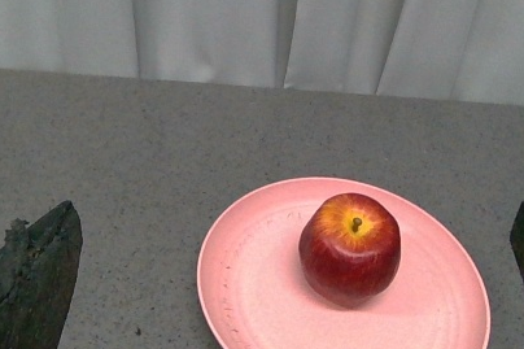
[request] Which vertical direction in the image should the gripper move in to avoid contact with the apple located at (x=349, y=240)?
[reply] Up
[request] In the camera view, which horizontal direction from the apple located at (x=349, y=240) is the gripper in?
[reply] Left
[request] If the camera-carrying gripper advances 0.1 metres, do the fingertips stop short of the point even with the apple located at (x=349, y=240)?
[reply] Yep
